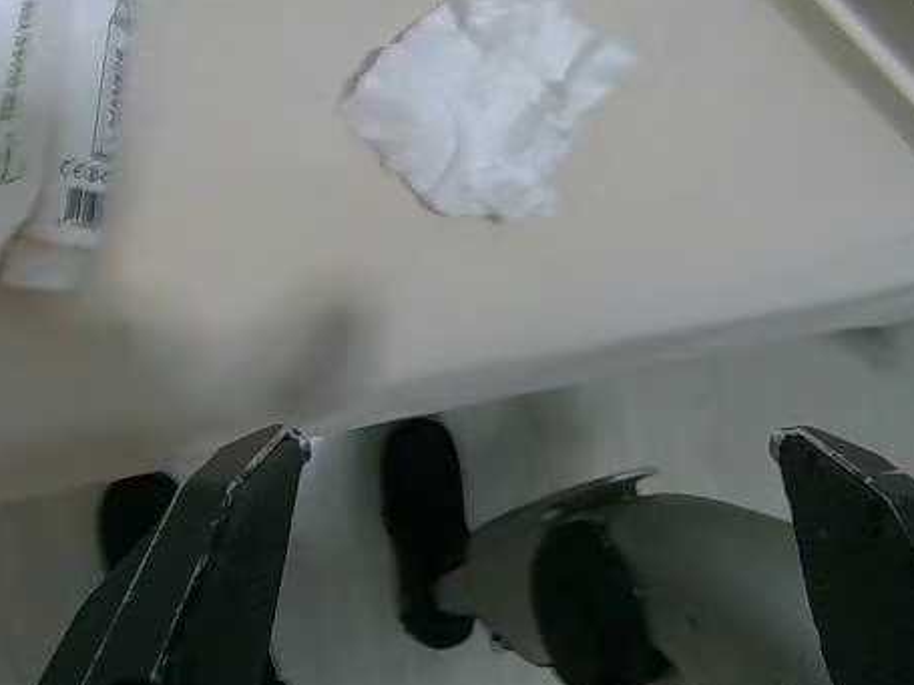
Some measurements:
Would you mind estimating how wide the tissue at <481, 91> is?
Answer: ~6.8 centimeters
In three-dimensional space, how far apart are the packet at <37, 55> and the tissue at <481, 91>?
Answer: ~13.1 centimeters
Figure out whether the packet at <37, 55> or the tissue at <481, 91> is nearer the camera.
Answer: the packet
